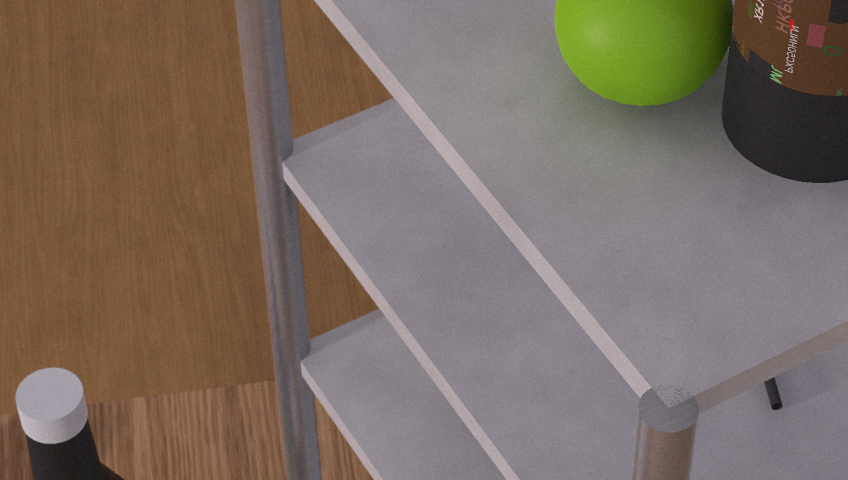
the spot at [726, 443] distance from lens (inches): 31.7
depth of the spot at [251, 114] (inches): 34.9
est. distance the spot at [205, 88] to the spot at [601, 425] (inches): 72.0
